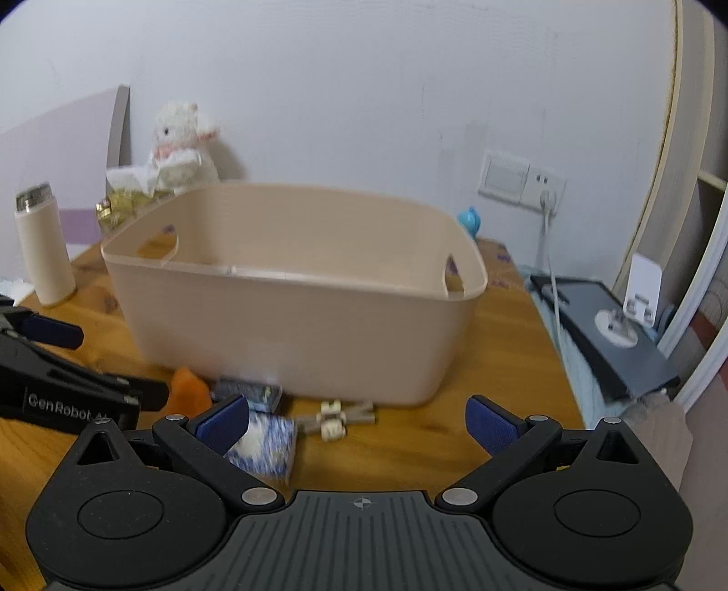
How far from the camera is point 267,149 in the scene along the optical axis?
1.976 feet

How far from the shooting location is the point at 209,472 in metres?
0.064

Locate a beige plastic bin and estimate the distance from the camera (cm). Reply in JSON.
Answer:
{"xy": [291, 328], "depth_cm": 21.3}

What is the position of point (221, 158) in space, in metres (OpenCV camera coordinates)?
(-0.289, -0.340, 0.620)

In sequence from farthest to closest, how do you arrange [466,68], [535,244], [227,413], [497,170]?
[535,244], [497,170], [466,68], [227,413]

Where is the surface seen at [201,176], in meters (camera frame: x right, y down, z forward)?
(-0.300, -0.273, 0.557)

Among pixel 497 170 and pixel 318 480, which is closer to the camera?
pixel 318 480

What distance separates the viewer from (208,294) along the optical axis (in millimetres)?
201

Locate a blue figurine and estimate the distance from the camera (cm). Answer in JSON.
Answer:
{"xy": [471, 221], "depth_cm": 55.2}

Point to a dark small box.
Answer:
(248,391)

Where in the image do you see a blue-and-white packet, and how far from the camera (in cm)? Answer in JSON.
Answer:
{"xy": [268, 441], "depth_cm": 21.4}

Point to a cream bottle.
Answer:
[43, 248]

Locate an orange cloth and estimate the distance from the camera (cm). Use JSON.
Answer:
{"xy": [189, 391], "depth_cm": 22.7}

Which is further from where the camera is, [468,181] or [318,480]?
[468,181]

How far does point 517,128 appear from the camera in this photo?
20.10 inches

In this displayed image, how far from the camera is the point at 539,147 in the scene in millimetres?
522

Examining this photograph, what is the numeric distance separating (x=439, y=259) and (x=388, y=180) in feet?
1.083

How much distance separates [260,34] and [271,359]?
2.050ft

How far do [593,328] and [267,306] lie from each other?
0.543 m

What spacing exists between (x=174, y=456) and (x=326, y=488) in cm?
16.5

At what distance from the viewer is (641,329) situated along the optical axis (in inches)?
19.60

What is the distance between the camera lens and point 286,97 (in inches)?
21.11

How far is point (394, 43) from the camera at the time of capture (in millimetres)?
454
